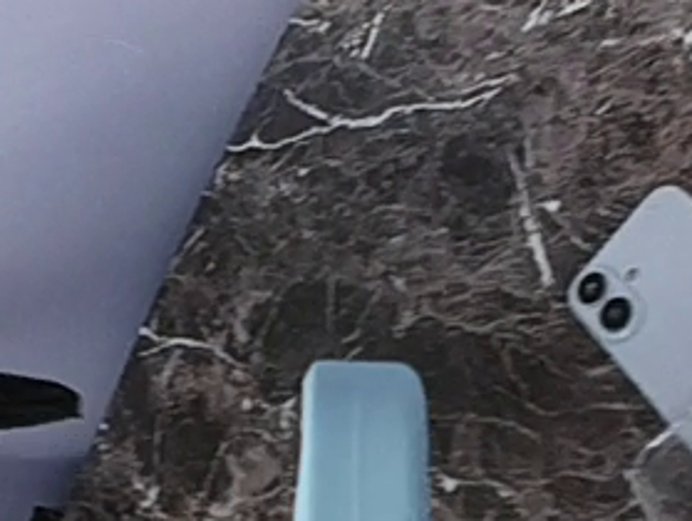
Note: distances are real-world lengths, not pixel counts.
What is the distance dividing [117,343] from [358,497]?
0.67 m

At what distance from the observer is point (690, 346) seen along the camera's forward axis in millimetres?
304

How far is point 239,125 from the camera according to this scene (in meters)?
0.68

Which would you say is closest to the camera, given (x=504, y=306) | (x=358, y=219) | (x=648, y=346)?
(x=648, y=346)

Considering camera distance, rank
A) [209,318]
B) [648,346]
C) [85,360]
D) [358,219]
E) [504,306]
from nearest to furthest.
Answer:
[648,346] < [504,306] < [358,219] < [209,318] < [85,360]

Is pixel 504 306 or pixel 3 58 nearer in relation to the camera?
pixel 504 306

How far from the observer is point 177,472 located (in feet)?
1.80

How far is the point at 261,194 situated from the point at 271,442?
0.20 meters

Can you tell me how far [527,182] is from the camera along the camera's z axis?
416mm

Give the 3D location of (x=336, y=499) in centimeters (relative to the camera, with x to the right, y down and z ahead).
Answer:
(-0.1, 2.1, 7.3)

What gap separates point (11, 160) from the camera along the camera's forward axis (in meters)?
0.64

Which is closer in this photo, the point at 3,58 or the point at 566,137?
the point at 566,137

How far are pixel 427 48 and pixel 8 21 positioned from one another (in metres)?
0.33

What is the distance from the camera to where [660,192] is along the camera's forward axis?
0.34 m

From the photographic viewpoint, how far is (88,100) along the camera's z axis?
664 mm

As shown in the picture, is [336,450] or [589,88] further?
[589,88]

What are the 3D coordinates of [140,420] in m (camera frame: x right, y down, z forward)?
(-0.154, 0.117, 0.612)

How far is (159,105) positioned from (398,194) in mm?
296

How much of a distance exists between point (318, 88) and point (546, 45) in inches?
8.11

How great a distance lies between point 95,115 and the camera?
2.194 ft

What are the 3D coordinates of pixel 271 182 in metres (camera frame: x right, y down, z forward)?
(-0.053, -0.056, 0.602)

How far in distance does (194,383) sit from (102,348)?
0.17 metres

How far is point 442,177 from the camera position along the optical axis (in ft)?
1.53
